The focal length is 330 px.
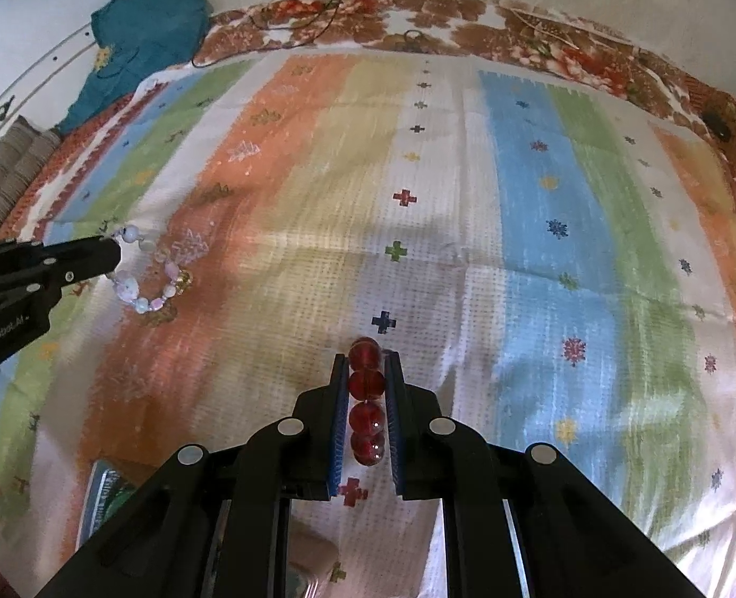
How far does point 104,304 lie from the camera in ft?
0.80

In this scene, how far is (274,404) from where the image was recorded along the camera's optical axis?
8.04 inches

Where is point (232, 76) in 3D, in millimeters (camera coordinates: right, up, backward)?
(-237, 384, -434)

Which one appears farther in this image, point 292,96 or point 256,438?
point 292,96

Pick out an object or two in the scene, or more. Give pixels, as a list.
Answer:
- red bead bracelet (367,392)
- box (107,493)

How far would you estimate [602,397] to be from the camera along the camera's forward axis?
18.7cm

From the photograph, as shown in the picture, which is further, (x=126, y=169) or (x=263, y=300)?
(x=126, y=169)

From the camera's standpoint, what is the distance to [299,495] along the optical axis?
2.64 inches

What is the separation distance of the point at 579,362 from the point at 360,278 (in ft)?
0.58

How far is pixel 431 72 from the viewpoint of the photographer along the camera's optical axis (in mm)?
402

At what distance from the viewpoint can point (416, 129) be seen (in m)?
0.33

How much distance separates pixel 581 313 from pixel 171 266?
1.158 feet

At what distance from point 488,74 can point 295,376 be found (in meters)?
0.51

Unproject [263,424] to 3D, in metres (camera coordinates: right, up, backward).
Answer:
(-0.069, -0.083, -0.198)

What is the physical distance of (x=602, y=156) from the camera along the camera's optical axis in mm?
309

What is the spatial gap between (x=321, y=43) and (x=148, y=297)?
0.55 metres

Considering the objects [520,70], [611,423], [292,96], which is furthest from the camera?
[520,70]

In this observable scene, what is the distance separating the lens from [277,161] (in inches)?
12.35
